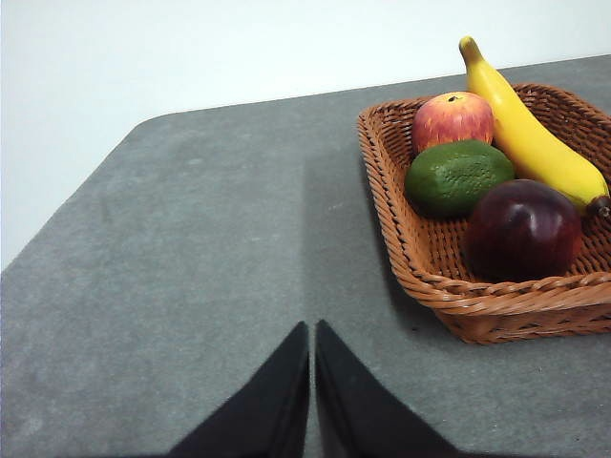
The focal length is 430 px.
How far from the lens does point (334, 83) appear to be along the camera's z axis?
69.3cm

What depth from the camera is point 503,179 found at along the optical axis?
31.8 cm

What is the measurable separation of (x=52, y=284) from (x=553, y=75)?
679 mm

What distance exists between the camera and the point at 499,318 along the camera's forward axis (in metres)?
0.225

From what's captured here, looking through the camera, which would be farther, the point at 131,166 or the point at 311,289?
the point at 131,166

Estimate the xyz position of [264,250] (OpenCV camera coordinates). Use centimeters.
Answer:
(-3.9, 1.7, 35.6)

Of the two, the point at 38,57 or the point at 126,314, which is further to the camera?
the point at 38,57

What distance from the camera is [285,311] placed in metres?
0.294

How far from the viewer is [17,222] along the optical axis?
2.593 feet

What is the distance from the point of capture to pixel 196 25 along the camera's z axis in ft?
2.110

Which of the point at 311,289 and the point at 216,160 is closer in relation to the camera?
the point at 311,289

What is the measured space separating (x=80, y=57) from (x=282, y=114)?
1.045 feet

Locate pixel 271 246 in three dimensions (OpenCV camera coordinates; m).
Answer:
(-0.034, 0.014, 0.359)

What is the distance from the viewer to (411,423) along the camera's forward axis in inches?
2.92

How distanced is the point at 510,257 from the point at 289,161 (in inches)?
11.88

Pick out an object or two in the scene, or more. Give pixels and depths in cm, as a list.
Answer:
- brown wicker basket (449, 296): 20.4 cm
- banana (530, 133): 35.4 cm
- plum (522, 229): 24.1 cm
- dark green fruit (456, 176): 31.3 cm
- red-yellow apple (452, 117): 35.8 cm

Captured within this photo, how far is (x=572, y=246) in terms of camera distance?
24.3 cm

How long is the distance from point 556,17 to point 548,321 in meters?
0.612
